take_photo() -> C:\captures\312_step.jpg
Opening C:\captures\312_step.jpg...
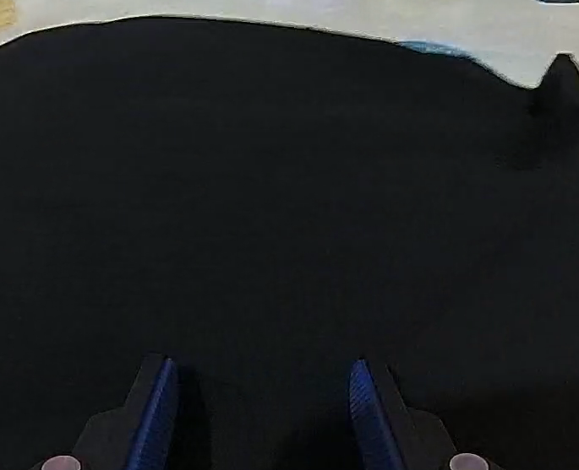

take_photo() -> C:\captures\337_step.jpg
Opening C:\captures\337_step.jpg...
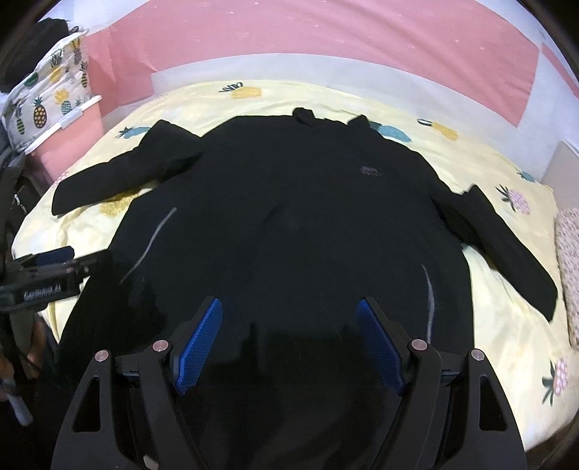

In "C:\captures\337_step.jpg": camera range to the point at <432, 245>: 10.2 in.
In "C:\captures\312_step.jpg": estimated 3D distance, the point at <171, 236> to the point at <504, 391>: 4.2 in.
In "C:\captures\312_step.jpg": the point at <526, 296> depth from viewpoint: 5.6 in.
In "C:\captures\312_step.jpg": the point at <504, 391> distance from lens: 4.9 in.
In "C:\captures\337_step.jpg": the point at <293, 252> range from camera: 9.5 in.
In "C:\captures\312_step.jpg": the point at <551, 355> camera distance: 5.1 in.
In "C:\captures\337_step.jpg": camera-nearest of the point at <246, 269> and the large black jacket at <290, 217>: The point at <246, 269>.
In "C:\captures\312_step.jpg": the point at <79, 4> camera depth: 18.9 in.
